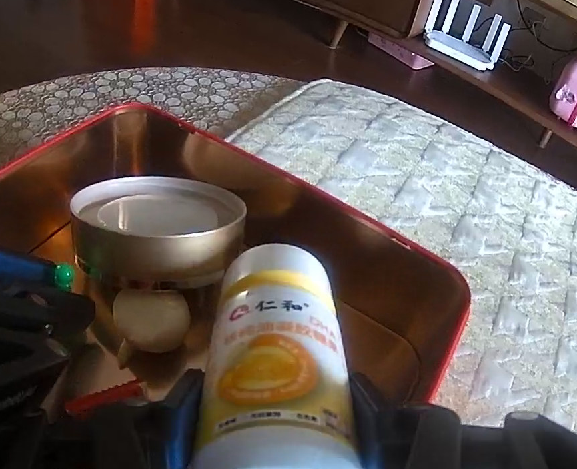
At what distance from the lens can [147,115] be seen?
22.3cm

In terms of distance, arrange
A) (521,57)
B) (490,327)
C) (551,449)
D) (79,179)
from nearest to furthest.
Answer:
1. (551,449)
2. (79,179)
3. (490,327)
4. (521,57)

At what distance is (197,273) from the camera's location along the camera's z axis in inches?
7.33

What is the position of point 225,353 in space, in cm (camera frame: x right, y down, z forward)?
(-1.6, 3.0, 12.4)

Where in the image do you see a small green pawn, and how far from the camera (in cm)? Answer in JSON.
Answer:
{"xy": [64, 272], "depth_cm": 17.3}

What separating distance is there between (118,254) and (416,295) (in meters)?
0.117

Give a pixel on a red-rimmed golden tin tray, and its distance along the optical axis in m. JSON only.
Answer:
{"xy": [449, 292], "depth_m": 0.182}

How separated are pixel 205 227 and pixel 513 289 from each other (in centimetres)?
18.6

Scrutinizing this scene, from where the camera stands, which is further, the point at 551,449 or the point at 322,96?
the point at 322,96

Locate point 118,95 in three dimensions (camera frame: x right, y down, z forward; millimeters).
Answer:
(-127, -105, 348)

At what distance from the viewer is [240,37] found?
5.286ft

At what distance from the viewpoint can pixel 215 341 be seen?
0.438 feet

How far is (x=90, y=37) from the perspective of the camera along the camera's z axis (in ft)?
4.873

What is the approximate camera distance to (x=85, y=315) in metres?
0.175

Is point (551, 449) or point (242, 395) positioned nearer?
point (551, 449)

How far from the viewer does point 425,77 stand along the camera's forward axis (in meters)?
1.641

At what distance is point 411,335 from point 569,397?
0.348 ft

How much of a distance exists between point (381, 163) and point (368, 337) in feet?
0.461

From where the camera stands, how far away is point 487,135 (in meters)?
1.427

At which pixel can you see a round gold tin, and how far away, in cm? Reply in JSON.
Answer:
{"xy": [156, 232], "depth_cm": 19.0}
